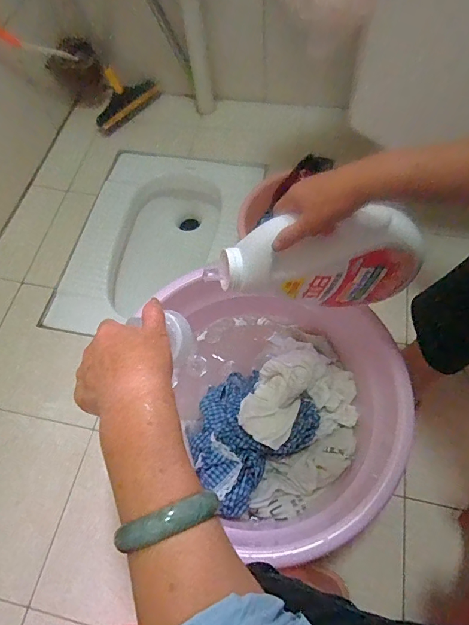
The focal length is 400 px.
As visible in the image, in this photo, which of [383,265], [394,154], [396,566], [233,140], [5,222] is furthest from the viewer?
[233,140]

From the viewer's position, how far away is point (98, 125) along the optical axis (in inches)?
42.50

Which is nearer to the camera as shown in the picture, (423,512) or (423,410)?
(423,512)

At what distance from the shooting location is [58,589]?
0.654 m

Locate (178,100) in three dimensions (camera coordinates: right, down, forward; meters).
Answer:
(-0.156, -0.592, 1.118)

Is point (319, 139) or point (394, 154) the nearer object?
point (394, 154)

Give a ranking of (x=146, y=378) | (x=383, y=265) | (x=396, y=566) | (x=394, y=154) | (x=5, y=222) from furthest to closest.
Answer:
1. (x=5, y=222)
2. (x=396, y=566)
3. (x=383, y=265)
4. (x=394, y=154)
5. (x=146, y=378)

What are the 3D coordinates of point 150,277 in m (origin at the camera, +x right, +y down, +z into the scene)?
(-0.241, -0.101, 1.147)

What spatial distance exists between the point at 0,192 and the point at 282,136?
2.365ft

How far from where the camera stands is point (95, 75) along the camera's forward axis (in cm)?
104.6

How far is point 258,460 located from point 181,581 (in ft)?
1.486

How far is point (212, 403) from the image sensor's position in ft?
2.352

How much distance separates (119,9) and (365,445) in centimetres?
108.5

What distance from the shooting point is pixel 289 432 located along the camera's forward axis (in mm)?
646

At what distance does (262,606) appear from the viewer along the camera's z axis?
0.214 meters

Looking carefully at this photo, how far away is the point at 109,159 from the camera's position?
3.606ft

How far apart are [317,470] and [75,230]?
78.5 centimetres

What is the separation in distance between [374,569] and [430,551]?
0.099m

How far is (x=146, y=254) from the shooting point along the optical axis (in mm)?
1130

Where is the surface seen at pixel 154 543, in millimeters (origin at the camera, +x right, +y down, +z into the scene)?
(-45, 129, 224)

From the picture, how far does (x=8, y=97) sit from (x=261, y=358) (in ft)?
2.805

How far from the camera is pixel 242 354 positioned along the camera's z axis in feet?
2.666
